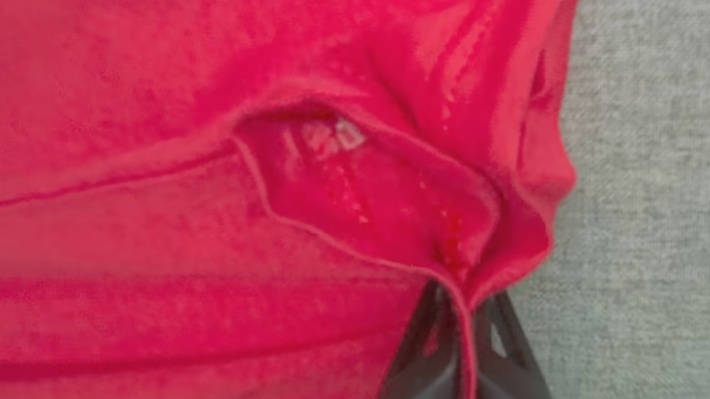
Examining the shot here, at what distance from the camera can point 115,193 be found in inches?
4.30

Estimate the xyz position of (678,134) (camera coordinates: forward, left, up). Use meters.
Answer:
(0.081, -0.055, 0.012)

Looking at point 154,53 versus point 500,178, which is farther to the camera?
point 154,53

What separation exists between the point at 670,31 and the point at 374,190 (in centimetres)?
5.7

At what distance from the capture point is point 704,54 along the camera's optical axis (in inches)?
3.12

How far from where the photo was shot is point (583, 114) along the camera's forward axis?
86 mm

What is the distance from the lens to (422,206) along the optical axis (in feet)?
0.294

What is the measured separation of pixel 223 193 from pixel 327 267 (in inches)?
0.95

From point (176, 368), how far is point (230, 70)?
0.062 m

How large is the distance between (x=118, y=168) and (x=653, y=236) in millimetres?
101

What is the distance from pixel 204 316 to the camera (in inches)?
4.27

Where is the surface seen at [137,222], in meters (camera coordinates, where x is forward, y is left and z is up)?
(0.108, 0.042, -0.005)

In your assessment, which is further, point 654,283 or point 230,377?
point 230,377

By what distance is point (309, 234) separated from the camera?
9.8 cm

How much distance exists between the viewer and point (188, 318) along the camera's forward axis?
11.0cm

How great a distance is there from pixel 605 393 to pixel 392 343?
42mm

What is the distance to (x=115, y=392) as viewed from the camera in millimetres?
115

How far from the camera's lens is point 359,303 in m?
0.098

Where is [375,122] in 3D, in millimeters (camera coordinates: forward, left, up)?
(86, -4, 12)
